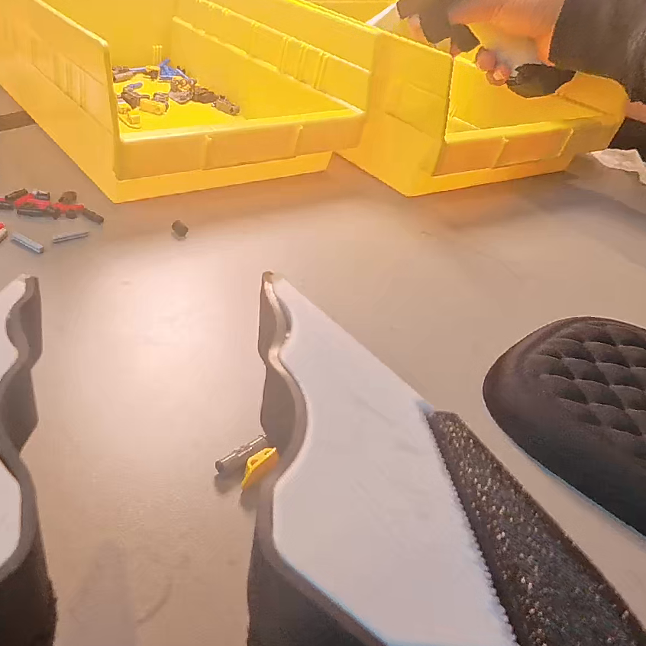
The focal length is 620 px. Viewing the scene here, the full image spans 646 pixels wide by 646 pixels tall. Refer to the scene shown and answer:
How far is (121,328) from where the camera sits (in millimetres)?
295

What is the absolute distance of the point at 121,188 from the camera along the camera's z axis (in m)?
0.39

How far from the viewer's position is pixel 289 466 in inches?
3.71

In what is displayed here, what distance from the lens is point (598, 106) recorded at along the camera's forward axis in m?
0.58

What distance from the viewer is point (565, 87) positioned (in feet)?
1.93

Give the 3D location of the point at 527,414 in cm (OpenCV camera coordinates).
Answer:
(8.1, 4.1, 30.1)

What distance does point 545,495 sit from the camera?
0.28m

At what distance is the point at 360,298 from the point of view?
0.37 metres

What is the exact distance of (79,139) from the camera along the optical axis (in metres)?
0.40

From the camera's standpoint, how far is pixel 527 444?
30.0cm
